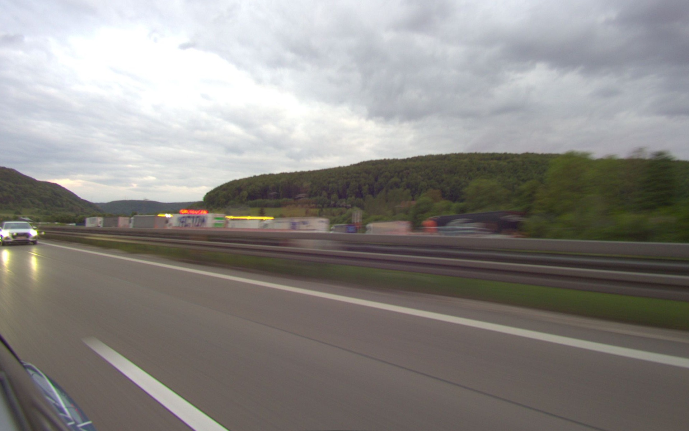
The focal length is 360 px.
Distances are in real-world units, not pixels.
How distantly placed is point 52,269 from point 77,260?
306 cm

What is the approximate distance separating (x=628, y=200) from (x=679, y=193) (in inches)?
337

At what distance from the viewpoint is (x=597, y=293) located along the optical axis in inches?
240

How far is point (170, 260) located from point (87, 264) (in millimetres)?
2687

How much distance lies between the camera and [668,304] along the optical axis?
546 centimetres

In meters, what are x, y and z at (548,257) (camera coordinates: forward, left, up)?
(8.44, -4.94, -0.98)

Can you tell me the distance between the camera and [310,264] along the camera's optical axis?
11073 millimetres

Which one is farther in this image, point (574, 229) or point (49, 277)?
point (574, 229)

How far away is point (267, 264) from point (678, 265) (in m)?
9.87

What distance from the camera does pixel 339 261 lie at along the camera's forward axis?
8370mm

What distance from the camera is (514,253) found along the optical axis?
8982 mm

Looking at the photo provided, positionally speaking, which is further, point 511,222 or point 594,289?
point 511,222

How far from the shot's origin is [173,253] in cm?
1569

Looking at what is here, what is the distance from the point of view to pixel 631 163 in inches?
3049

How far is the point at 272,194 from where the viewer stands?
53504 millimetres

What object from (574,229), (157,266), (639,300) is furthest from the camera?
(574,229)

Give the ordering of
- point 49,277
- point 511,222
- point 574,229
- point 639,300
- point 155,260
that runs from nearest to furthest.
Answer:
point 639,300 < point 49,277 < point 155,260 < point 511,222 < point 574,229

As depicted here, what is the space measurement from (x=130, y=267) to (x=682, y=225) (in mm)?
75551

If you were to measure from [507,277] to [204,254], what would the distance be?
1232 cm

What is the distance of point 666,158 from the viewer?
243ft

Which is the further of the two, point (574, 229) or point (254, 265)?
point (574, 229)

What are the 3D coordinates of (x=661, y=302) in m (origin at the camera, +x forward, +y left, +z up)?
(5.58, -5.03, -1.34)

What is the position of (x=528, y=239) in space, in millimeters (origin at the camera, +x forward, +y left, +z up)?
(5937, -3134, -401)
